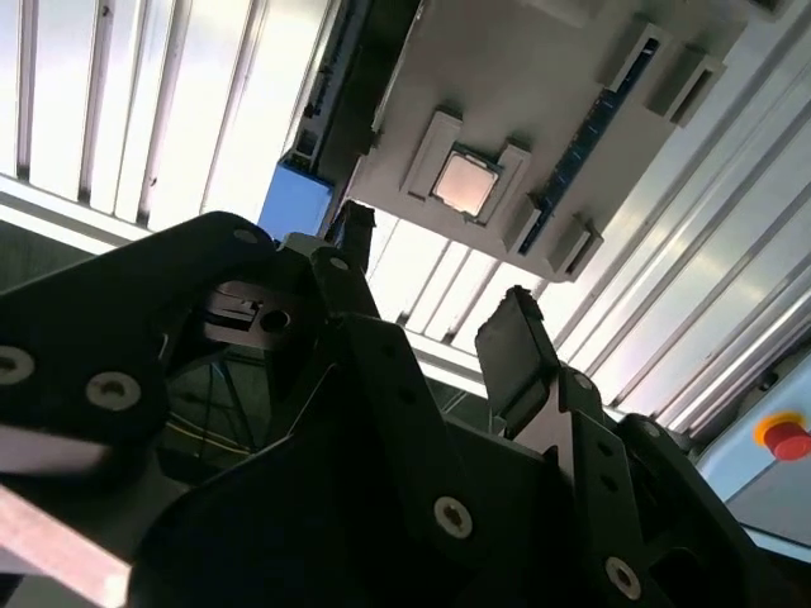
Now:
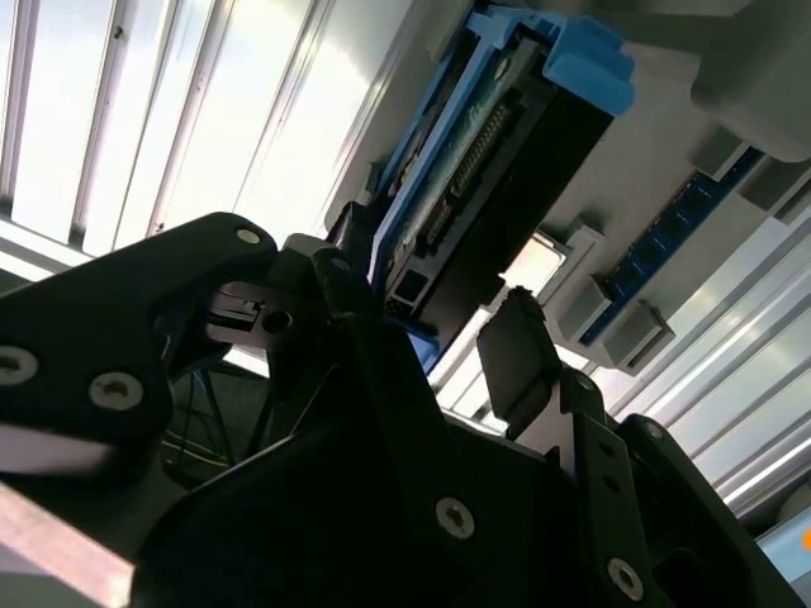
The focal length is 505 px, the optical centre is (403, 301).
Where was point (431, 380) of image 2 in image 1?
[401, 307]
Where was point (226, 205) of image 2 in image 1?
[206, 161]
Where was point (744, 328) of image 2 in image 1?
[677, 235]
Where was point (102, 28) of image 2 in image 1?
[90, 9]
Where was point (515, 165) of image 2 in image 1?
[366, 39]
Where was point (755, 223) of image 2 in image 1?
[667, 132]
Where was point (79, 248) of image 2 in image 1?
[87, 205]
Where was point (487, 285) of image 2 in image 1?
[366, 140]
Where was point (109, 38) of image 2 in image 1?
[98, 16]
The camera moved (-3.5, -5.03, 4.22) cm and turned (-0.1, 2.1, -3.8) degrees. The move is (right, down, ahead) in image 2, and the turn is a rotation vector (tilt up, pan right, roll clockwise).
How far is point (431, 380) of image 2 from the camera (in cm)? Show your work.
In image 1: (401, 307)
Lens distortion: small
Corrected for the turn = (401, 307) rotated by (0.1, -2.1, 3.8) degrees = (382, 305)
Shift in y = 305 - 380 = -75 px
Pixels from centre = 305 - 301 = 4 px
Depth = (focal length * move down - pixels from centre * move ahead) / shift = (505 * (-5.03) - 4 * 4.22) / (-75) = (-2540.15 - 16.88) / (-75) = -2557.03 / (-75) = 34.1 cm
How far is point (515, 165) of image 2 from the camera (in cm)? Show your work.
In image 1: (366, 39)
Lens distortion: small
Corrected for the turn = (366, 39) rotated by (0.1, -2.1, 3.8) degrees = (365, 35)
Shift in x = 365 - 515 = -150 px
Pixels from centre = 365 - 403 = -38 px
Depth = (focal length * move right - pixels from centre * move ahead) / shift = (505 * (-3.5) - (-38) * 4.22) / (-150) = (-1767.5 - (-160.36)) / (-150) = -1607.14 / (-150) = 10.7 cm
